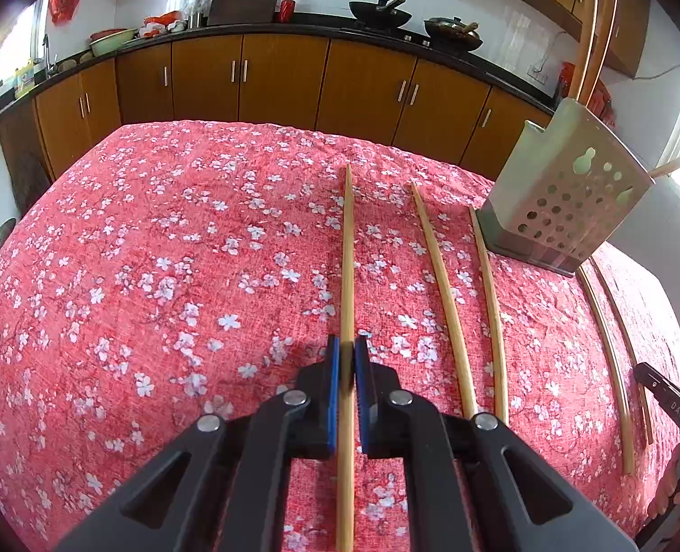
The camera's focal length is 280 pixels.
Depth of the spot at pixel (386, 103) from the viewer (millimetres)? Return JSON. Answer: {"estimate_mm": 1054}
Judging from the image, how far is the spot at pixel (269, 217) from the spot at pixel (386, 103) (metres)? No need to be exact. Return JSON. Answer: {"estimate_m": 1.17}
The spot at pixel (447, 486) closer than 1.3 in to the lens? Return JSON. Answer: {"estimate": false}
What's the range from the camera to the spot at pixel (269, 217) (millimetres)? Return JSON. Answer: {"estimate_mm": 180}
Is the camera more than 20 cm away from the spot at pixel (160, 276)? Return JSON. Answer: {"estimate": false}
